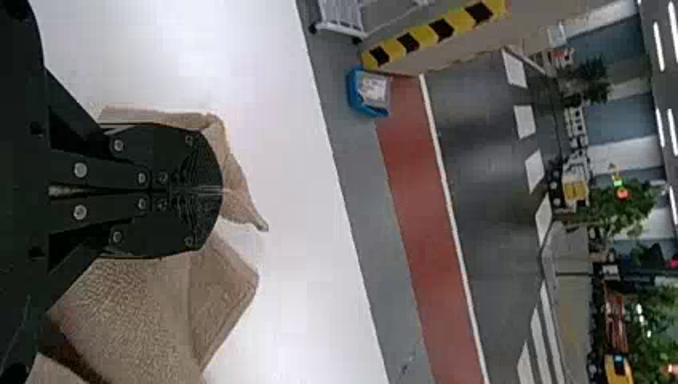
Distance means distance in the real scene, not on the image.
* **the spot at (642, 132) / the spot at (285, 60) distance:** 15.25 m
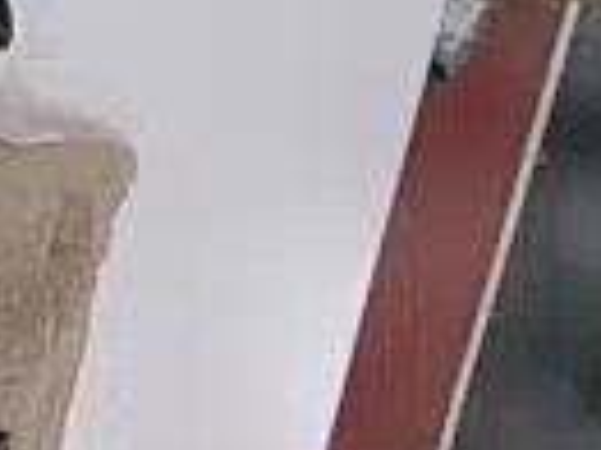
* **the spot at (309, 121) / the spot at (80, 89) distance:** 0.12 m
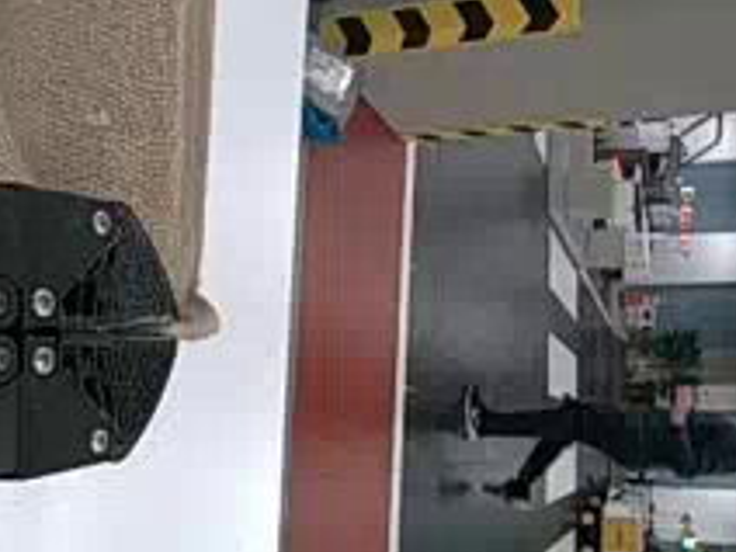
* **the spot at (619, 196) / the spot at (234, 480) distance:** 7.93 m
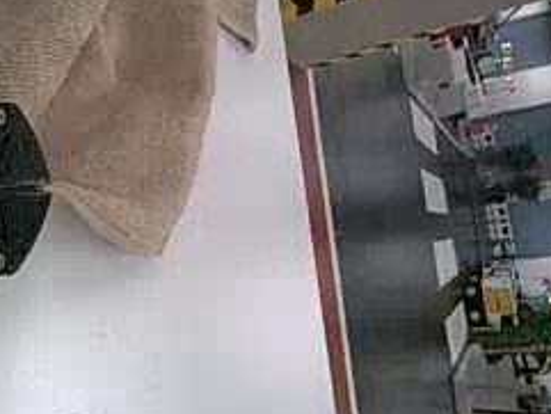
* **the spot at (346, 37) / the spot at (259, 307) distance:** 2.43 m
